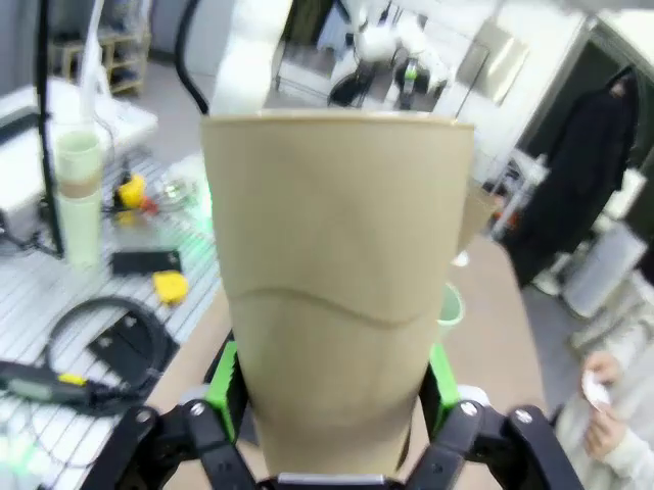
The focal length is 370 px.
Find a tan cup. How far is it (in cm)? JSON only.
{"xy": [339, 203], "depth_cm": 7.2}
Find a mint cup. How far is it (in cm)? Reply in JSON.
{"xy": [453, 308], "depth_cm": 43.1}
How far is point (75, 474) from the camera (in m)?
0.354
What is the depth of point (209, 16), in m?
3.480
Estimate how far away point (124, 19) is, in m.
2.704
